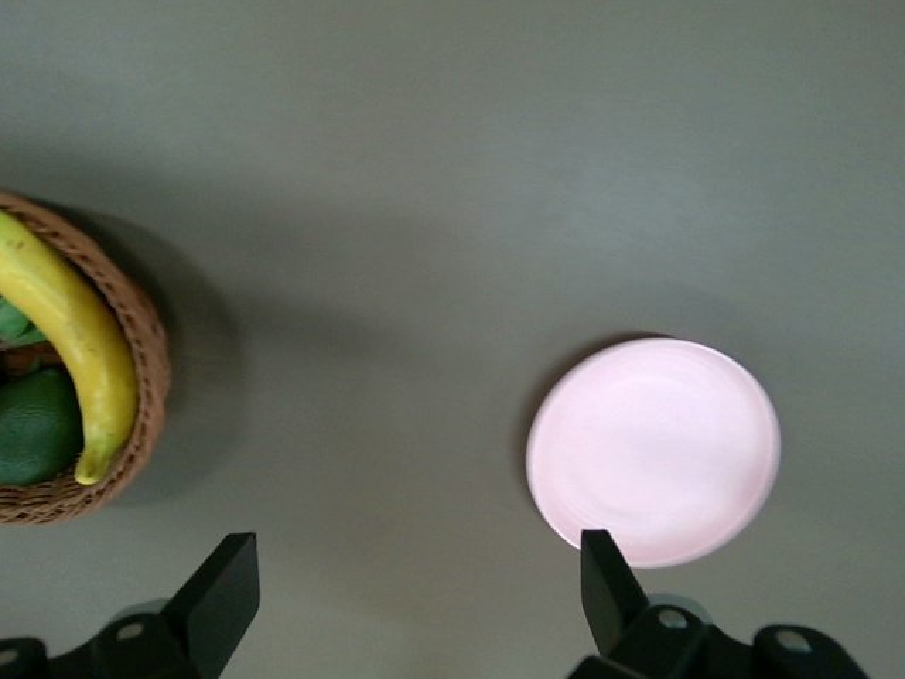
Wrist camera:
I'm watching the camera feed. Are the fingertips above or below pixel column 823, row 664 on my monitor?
Above.
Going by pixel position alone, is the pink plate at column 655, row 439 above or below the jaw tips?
Above.
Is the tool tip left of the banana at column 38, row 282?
No.
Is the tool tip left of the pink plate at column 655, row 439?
Yes.
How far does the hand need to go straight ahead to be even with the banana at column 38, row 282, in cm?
Approximately 19.6 cm.
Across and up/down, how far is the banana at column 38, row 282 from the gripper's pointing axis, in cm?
25.5 cm to the left, then 7.6 cm up.
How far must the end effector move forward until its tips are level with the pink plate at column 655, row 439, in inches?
Approximately 10.8 in.
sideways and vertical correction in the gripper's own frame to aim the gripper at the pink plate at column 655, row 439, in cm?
17.6 cm to the right, then 5.2 cm down.
